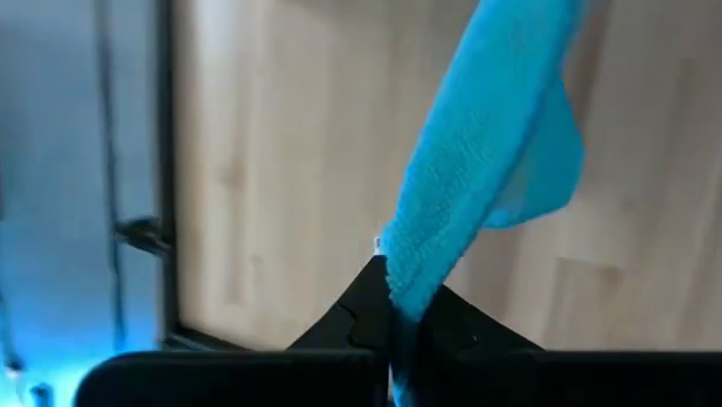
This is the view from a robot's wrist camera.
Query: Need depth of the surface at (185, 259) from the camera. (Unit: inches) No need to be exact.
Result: 18 in.
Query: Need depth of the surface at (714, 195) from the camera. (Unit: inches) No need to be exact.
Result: 10 in.
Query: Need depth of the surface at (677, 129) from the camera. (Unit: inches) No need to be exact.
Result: 10 in.
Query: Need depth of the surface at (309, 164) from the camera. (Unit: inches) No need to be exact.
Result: 15 in.
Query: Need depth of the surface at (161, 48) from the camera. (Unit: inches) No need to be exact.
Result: 16 in.
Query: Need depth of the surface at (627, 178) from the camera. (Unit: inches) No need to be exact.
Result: 11 in.
